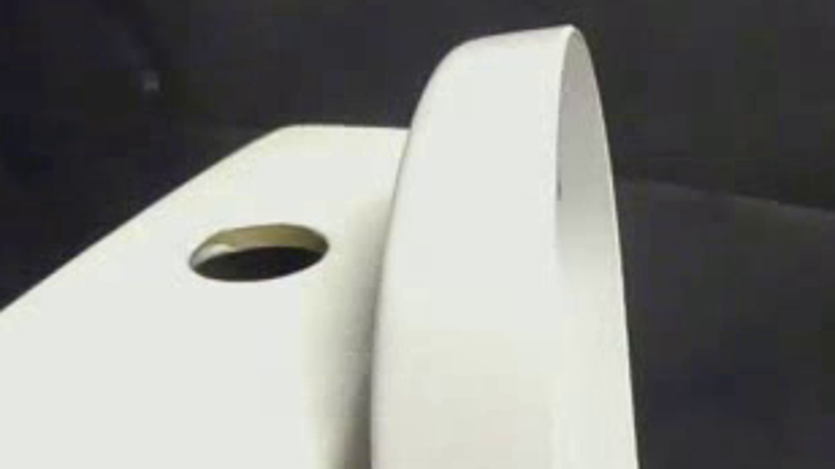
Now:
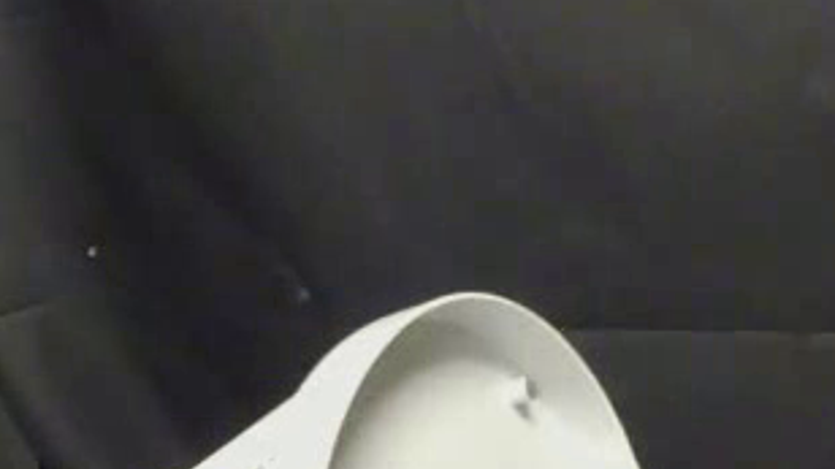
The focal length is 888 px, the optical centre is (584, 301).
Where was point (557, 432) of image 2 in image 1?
[522, 252]
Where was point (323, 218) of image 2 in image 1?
out of view
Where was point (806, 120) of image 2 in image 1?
out of view
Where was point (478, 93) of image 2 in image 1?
out of view
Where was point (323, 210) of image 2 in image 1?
out of view
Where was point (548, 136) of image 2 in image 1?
out of view
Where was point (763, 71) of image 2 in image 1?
out of view
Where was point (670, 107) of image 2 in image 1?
out of view
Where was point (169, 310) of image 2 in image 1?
out of view
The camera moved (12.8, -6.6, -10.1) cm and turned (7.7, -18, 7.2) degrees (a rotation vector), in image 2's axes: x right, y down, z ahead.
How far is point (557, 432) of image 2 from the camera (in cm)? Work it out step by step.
Same point in image 1: (522, 252)
Lens distortion: too large to triangulate
Depth by eye ~ 54.7 cm
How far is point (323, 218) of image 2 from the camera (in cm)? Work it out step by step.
Same point in image 1: out of view, so can't triangulate
Depth by eye ~ 87.9 cm
